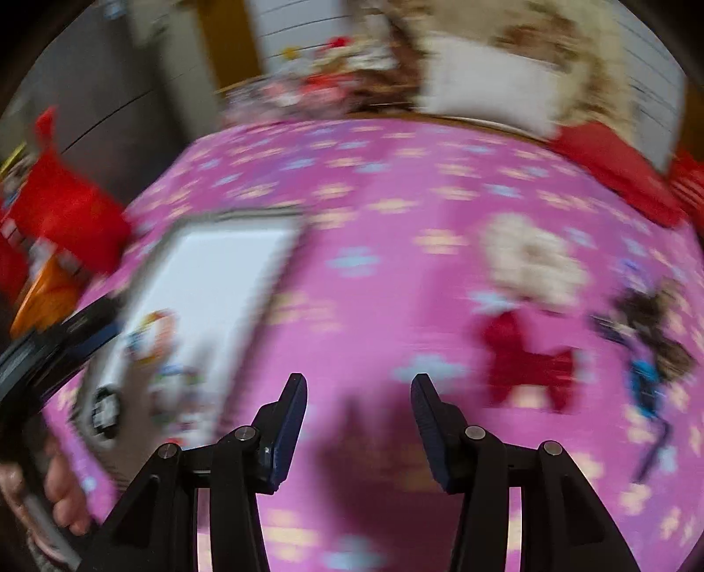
Prompt: Pick the farther one: point (140, 330) or point (316, 141).
Response: point (316, 141)

Prompt: Check whether the distance from the camera to point (329, 369) exceeds 13 cm.
Response: yes

Prompt: I'd like to know how much farther point (344, 85) is than point (212, 368) from where the camera is. (in cm)
Response: 41.2

Prompt: Depth estimate for point (425, 324), please. (in cm)
Response: 21.9

Prompt: How far is point (527, 136) from me, looking through this camera (cm)?
Response: 52.4

Prompt: What distance separates point (425, 324) from point (212, 368) (cm)?
Response: 19.1

